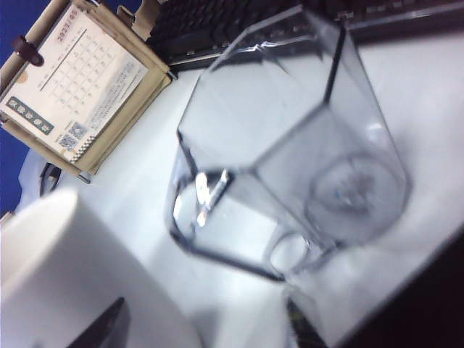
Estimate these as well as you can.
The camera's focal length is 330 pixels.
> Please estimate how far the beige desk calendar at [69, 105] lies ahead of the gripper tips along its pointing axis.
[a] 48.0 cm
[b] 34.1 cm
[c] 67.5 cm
[b]
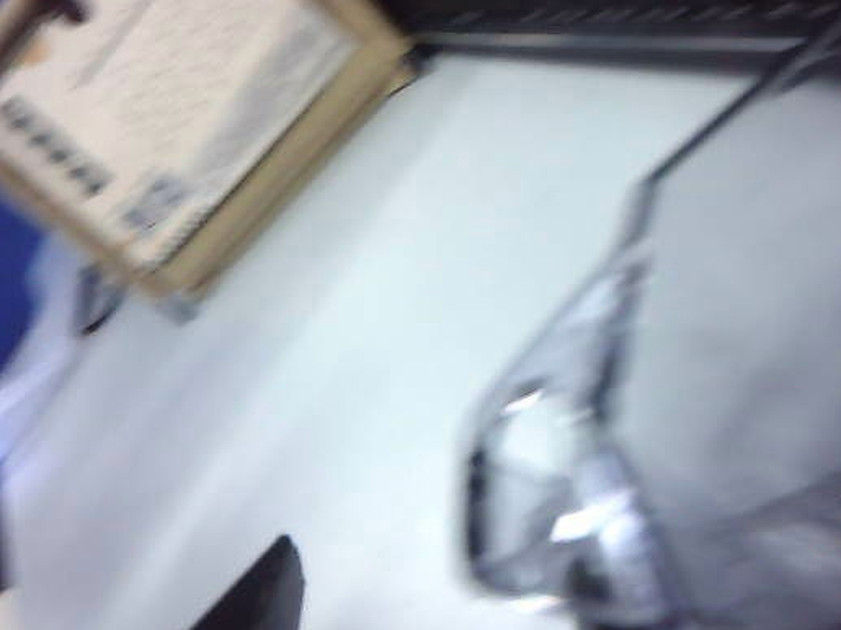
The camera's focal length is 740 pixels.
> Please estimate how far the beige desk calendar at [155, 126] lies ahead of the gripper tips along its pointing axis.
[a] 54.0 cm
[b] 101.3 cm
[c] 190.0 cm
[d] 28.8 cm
[d]
